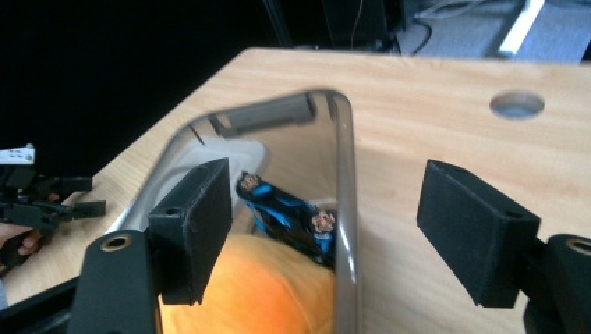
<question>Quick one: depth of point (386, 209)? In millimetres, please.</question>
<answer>300 mm, roughly.</answer>
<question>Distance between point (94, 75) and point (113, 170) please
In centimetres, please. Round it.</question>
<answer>The distance is about 56 cm.</answer>
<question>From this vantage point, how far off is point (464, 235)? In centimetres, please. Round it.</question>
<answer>Depth: 8 cm.</answer>
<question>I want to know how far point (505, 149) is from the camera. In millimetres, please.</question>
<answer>About 303 mm.</answer>
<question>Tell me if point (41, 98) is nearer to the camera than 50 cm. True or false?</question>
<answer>false</answer>
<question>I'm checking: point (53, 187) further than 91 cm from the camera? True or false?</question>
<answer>false</answer>
